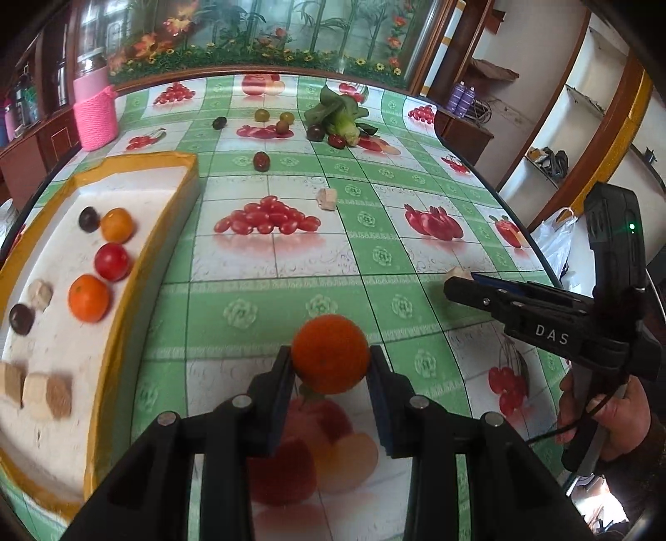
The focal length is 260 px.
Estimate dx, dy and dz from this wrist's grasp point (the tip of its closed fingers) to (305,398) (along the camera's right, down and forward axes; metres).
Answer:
(-0.014, 0.032, 0.012)

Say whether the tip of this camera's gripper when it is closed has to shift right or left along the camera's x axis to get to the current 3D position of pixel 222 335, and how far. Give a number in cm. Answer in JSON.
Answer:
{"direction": "left", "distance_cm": 6.8}

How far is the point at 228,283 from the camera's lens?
17.6cm

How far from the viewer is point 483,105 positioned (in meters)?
1.058

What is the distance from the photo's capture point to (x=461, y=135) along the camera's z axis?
115.8 centimetres

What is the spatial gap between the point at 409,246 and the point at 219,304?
18.5cm

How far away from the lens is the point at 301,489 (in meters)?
0.111

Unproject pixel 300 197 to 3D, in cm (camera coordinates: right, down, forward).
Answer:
(-2.9, -9.2, 24.9)

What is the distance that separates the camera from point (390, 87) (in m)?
1.021

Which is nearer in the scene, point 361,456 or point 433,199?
point 361,456

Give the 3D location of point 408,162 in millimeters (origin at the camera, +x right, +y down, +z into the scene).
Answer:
(132, -207, 375)

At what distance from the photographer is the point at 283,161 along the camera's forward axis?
0.932 ft

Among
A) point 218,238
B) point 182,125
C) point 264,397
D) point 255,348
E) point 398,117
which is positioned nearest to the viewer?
point 264,397

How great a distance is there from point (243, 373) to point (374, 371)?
8.5 cm

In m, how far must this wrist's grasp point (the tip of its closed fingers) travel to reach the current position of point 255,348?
0.052

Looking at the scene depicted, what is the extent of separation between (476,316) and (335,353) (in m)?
0.179

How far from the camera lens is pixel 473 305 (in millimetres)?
158

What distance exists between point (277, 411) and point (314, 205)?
21.0 cm

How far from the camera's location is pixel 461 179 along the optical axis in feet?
1.319

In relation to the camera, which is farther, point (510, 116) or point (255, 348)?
point (510, 116)

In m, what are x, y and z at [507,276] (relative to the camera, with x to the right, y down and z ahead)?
(0.228, -0.013, 0.269)

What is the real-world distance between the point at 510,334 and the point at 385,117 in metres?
0.548

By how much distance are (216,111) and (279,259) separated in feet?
1.251

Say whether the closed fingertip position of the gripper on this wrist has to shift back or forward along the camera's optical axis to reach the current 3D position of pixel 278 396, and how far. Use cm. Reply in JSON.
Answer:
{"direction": "back", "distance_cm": 5.0}

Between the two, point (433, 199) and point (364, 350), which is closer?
point (364, 350)

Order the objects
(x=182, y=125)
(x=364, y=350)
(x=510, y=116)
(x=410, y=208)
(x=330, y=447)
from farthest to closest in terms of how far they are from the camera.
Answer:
(x=510, y=116) → (x=182, y=125) → (x=410, y=208) → (x=330, y=447) → (x=364, y=350)

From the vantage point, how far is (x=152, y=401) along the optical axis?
0.115 metres
